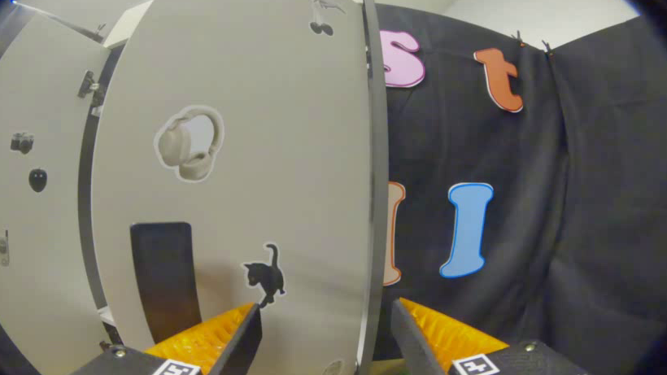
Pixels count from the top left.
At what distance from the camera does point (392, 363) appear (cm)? 61.9 cm
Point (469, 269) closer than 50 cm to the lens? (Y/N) N
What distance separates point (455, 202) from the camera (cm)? 65.4 cm
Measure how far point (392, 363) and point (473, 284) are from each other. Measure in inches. 14.6 in
